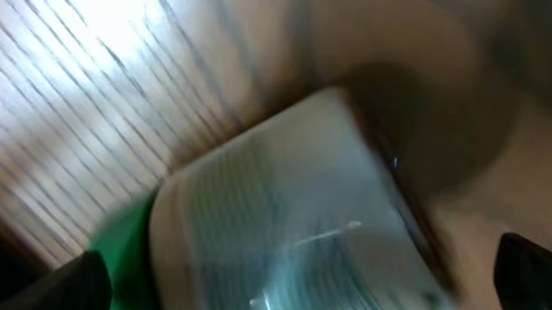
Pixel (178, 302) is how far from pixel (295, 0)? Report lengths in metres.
About 0.089 m

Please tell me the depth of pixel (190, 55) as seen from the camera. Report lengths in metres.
About 0.131 m

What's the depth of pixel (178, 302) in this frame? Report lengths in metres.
About 0.105 m

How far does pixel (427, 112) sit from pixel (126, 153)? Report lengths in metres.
About 0.105 m

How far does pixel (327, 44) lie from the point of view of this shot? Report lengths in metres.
About 0.126 m

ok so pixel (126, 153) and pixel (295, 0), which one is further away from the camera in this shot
Pixel (126, 153)

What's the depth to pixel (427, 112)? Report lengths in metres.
About 0.134 m

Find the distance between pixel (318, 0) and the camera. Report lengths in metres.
About 0.120 m

